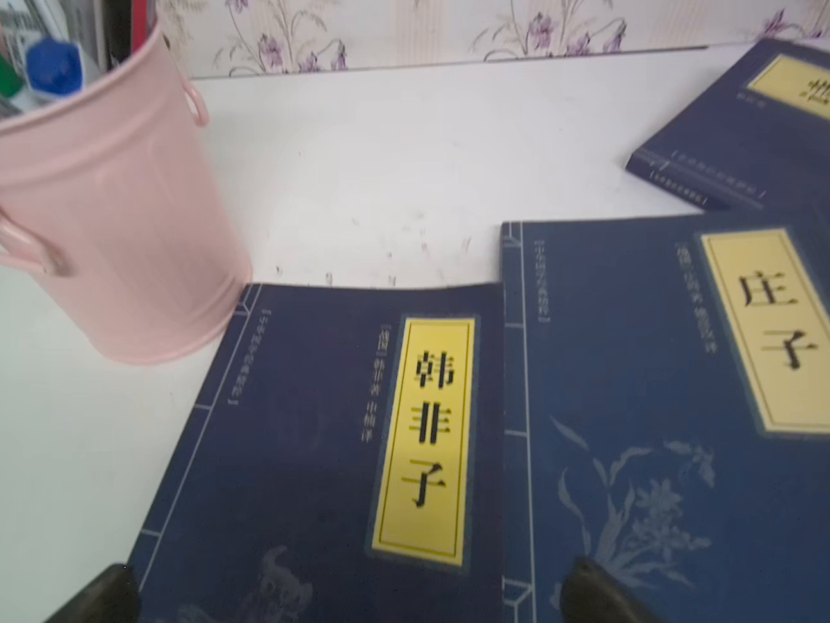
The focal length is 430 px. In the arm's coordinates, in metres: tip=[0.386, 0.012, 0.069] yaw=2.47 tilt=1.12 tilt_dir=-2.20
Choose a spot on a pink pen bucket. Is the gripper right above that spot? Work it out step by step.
Pink pen bucket: pixel (90, 224)
Going straight down, the gripper lands at: (373, 618)
Gap right in the picture ≈ -0.094 m
Gap up in the picture ≈ 0.108 m
Picture right, in the arm's axes = (cos(yaw), sin(yaw)) = (cos(2.47), sin(2.47)) = (-0.783, 0.622)
Picture up, in the arm's axes = (-sin(yaw), cos(yaw)) = (-0.622, -0.783)
Move = gap right × picture right + gap up × picture up = -0.094 × (-0.783, 0.622) + 0.108 × (-0.622, -0.783) = (0.006, -0.143) m
Goal = tip + move = (0.386, 0.012) + (0.006, -0.143) = (0.392, -0.131) m
Length of the move = √(0.006² + (-0.143)²) = 0.143 m
Lined up (within 0.02 m)? 0.143 ≥ 0.02, so no
